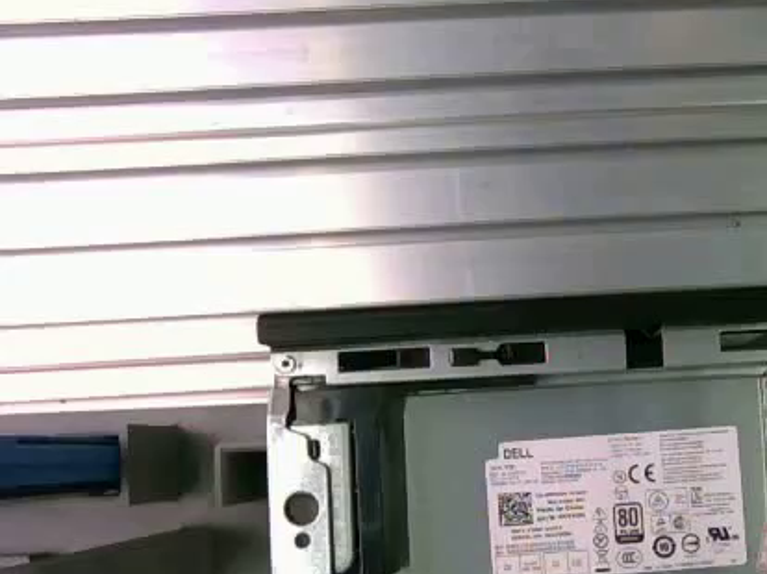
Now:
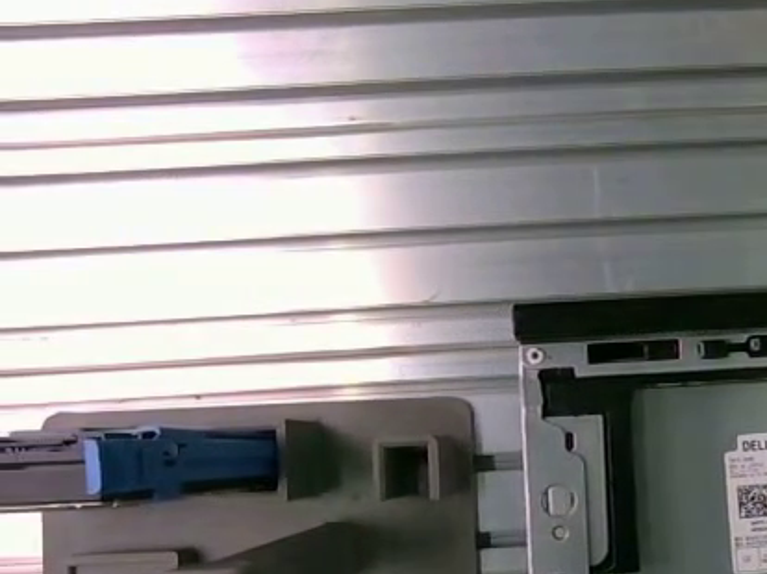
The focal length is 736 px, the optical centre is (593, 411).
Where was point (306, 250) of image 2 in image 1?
[168, 255]
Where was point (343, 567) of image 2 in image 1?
[198, 571]
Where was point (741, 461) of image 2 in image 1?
[502, 469]
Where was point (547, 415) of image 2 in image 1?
[292, 423]
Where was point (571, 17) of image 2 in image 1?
[434, 21]
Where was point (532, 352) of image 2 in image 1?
[283, 360]
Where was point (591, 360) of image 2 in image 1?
[342, 368]
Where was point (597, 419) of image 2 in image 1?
[344, 427]
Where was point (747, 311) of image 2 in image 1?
[499, 319]
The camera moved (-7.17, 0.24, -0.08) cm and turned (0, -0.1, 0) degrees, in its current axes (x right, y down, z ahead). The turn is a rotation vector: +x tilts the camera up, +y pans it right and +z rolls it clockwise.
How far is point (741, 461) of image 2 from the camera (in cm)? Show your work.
Same point in image 1: (502, 469)
Lens distortion: small
Without the rotation = (502, 469) rotated by (0, 0.1, 0) degrees = (503, 469)
Disparity in x = 503 - 741 = -238 px
Pixels from centre = 503 - 593 = -90 px
Depth = (focal length * move right - pixels from centre * move ahead) / disparity = (736 * (-7.17) - (-90) * (-0.08)) / (-238) = (-5277.12 - 7.2) / (-238) = -5284.32 / (-238) = 22.2 cm
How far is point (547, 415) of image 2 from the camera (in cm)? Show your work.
Same point in image 1: (292, 423)
Lens distortion: small
Without the rotation = (292, 423) rotated by (0, 0.1, 0) degrees = (293, 423)
Disparity in x = 293 - 547 = -254 px
Pixels from centre = 293 - 593 = -300 px
Depth = (focal length * move right - pixels from centre * move ahead) / disparity = (736 * (-7.17) - (-300) * (-0.08)) / (-254) = (-5277.12 - 24) / (-254) = -5301.12 / (-254) = 20.9 cm
